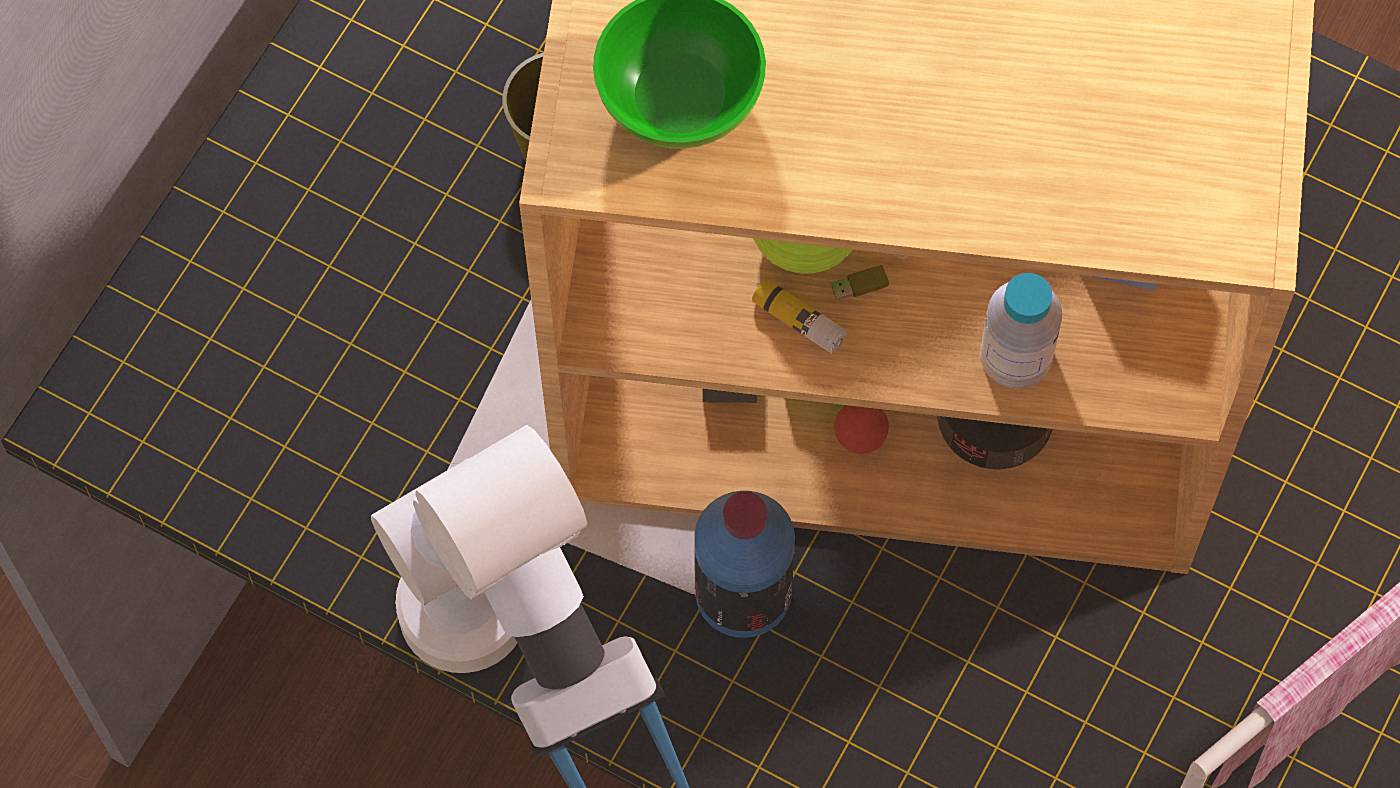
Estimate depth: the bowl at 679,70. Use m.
That's 2.1 m.

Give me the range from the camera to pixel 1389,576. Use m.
Close to 2.5 m.

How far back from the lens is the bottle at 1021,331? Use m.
2.2 m, roughly.

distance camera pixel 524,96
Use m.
The camera is 2.6 m from pixel 524,96.

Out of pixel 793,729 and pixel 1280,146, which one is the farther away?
That's pixel 793,729.

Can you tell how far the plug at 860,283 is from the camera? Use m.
The plug at 860,283 sits about 2.3 m away.

